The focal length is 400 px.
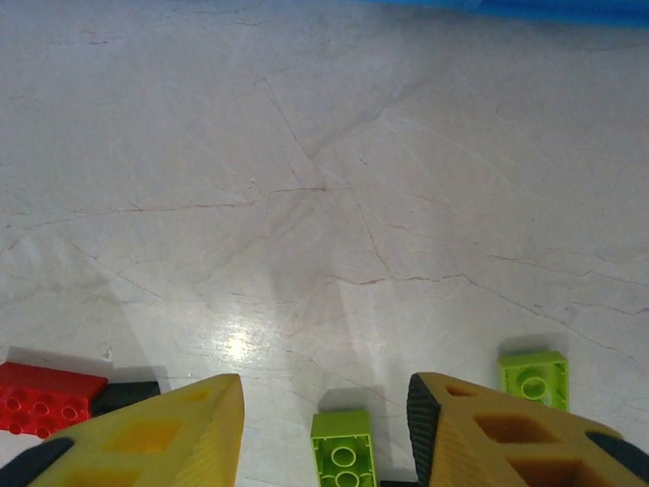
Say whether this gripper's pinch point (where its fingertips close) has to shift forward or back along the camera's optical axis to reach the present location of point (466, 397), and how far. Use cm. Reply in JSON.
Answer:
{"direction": "back", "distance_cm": 1.7}

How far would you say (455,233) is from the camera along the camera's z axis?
197mm

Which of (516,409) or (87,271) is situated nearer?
(516,409)

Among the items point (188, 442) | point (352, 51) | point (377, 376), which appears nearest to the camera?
point (188, 442)

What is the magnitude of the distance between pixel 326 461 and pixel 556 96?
0.215 m

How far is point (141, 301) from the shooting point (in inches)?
8.68

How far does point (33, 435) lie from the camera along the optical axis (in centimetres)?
25.1

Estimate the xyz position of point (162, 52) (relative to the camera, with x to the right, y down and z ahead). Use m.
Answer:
(-0.074, -0.090, 0.185)

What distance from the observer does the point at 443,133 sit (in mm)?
185

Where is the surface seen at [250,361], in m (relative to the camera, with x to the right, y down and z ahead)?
(-0.039, 0.066, 0.225)

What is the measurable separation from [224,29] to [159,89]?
1.65 inches

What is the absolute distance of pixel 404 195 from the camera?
0.637ft

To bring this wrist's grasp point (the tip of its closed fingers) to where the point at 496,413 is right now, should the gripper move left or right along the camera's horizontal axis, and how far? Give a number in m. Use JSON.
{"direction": "right", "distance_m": 0.030}

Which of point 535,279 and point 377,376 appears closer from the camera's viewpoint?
point 535,279

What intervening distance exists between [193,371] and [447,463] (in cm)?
19.1

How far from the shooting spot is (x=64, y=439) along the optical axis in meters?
0.063

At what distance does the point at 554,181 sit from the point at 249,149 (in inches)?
5.74

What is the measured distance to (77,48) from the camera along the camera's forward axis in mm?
188

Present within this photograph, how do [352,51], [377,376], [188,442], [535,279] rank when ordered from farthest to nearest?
[377,376]
[535,279]
[352,51]
[188,442]

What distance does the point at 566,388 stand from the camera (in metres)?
0.198

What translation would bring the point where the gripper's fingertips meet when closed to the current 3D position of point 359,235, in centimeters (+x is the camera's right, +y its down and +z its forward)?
(1.8, -4.0, 10.8)

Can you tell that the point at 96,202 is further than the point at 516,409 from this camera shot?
Yes

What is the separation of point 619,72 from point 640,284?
10.2 cm

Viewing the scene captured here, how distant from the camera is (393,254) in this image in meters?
0.202

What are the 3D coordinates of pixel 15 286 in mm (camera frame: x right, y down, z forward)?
(-173, 24, 224)

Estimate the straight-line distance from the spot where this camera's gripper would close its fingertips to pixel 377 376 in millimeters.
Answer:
138

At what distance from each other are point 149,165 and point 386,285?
0.135 m
